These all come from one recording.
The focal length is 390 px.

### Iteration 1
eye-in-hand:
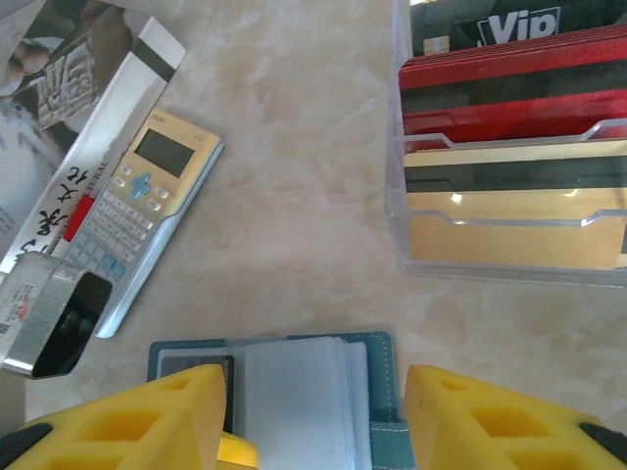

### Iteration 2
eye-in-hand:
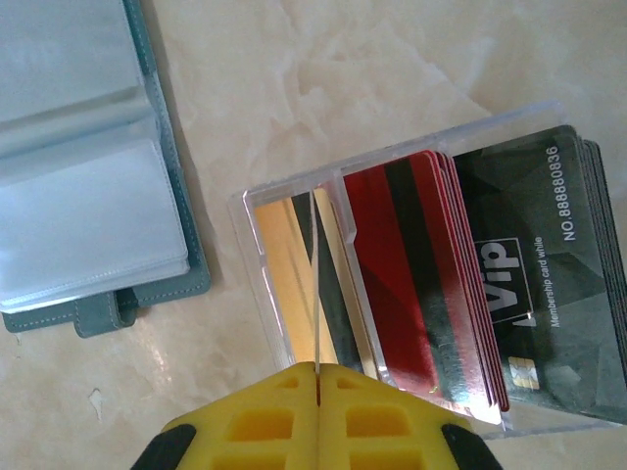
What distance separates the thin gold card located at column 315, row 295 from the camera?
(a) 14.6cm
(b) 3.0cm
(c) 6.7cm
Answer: a
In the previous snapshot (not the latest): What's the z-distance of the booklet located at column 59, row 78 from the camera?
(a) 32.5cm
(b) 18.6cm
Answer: a
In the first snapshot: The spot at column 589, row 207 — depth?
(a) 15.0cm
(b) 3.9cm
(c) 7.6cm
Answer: a
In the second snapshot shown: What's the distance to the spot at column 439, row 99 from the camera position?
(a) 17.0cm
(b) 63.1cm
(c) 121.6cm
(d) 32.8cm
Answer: a
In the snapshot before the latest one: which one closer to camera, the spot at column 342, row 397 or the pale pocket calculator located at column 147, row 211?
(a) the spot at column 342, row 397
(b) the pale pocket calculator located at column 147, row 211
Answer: a
